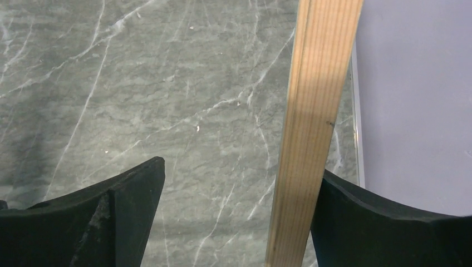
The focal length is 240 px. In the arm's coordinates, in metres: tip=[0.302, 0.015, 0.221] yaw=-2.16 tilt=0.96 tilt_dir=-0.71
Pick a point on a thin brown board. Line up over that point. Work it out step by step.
Thin brown board: pixel (328, 16)
Going straight down, the gripper lands at: (212, 155)
Gap right in the image ~ 0.017 m
Gap up in the image ~ 0.045 m
Image right, in the arm's axes = (cos(yaw), sin(yaw)) = (cos(-2.16), sin(-2.16)) = (-0.556, -0.831)
Image up, in the arm's axes = (-sin(yaw), cos(yaw)) = (0.831, -0.556)
Move = gap right * image right + gap up * image up = 0.017 * (-0.556, -0.831) + 0.045 * (0.831, -0.556) = (0.028, -0.039) m
Goal = tip + move = (0.302, 0.015) + (0.028, -0.039) = (0.330, -0.024) m
Length of the move = sqrt(0.028**2 + (-0.039)**2) = 0.048 m
Lined up before moving (within 0.02 m)? 0.048 >= 0.02, so no
